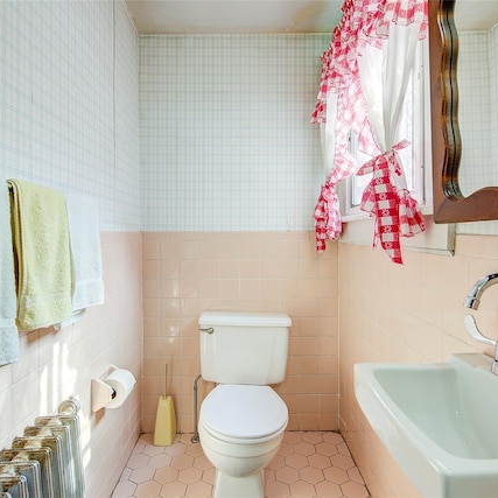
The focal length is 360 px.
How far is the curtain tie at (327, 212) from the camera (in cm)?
195.3
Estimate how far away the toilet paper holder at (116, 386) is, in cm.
151.0
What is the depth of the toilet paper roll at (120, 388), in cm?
156.9
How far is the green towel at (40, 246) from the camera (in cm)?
90.9
